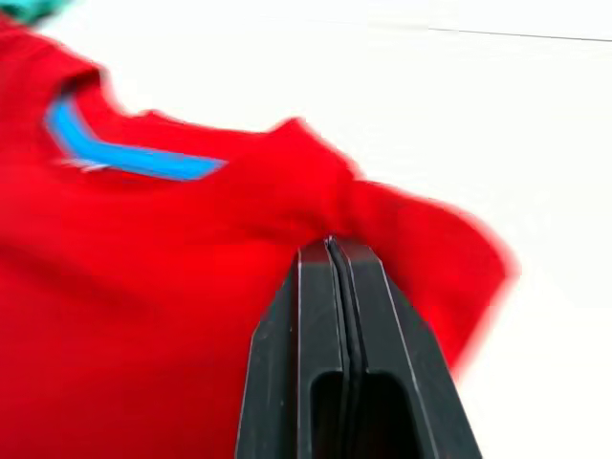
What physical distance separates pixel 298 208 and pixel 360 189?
0.056ft

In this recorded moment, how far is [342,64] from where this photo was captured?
0.202m

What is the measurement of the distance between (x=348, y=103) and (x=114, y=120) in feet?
0.349

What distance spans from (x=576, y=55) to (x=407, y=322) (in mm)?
190

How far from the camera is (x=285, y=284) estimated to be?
0.236 feet

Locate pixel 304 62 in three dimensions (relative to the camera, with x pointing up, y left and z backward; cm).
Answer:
(9.2, 0.2, -21.0)

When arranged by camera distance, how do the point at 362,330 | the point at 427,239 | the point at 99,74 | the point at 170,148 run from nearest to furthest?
the point at 362,330 → the point at 427,239 → the point at 170,148 → the point at 99,74

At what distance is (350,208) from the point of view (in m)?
0.097

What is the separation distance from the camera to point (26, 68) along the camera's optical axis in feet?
0.632

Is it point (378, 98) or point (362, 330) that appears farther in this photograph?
point (378, 98)

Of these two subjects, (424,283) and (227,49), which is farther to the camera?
(227,49)

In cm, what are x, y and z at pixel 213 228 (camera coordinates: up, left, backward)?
(0.0, 2.7, -10.9)

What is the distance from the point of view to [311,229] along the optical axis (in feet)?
0.320

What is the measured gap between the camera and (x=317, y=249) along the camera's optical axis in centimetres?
8.1

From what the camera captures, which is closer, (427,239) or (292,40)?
(427,239)

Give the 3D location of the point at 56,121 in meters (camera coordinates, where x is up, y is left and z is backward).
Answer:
(0.050, 0.121, -0.179)

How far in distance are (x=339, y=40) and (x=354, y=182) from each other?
160mm

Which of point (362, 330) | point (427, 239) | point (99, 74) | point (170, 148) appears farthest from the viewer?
point (99, 74)

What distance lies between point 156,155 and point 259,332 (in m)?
0.103

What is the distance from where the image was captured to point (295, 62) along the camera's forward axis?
21.1 centimetres

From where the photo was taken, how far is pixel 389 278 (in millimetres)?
70

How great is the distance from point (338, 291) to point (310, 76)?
158 millimetres

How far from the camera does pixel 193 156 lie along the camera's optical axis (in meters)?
0.132
